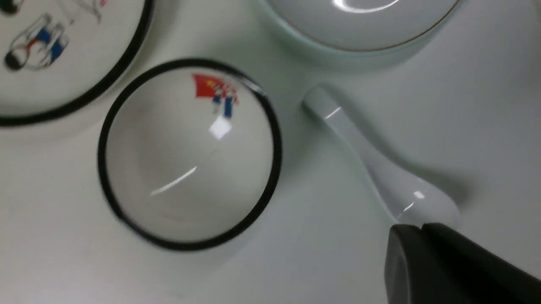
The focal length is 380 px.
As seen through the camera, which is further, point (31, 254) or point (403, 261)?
point (31, 254)

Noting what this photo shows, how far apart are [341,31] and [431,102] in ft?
0.30

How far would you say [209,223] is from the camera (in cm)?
24.9

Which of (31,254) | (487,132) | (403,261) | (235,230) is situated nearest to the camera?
(403,261)

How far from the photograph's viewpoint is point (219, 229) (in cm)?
24.0

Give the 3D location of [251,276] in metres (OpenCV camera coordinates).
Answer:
(-0.015, 0.090, 0.289)

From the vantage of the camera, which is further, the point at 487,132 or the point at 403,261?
the point at 487,132

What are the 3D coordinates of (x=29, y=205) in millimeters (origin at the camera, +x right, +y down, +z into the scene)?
(-179, 36, 284)

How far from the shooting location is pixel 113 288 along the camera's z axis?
0.28 m

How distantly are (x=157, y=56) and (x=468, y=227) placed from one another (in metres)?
0.28

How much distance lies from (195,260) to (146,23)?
0.18 meters

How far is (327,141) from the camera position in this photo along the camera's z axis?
0.30 m

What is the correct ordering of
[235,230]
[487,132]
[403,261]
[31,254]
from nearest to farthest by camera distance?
[403,261], [235,230], [31,254], [487,132]

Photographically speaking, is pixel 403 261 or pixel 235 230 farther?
pixel 235 230

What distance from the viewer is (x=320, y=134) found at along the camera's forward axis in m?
0.30

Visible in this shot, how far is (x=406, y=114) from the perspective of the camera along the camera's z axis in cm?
30.2

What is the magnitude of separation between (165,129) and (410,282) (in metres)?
0.22

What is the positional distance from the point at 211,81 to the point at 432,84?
174 mm

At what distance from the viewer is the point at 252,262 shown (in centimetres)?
28.9

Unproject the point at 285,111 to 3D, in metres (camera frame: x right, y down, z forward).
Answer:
(0.010, -0.035, 0.297)

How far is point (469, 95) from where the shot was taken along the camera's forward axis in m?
0.31

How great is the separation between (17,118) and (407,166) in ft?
0.94

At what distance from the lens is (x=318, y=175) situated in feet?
0.97
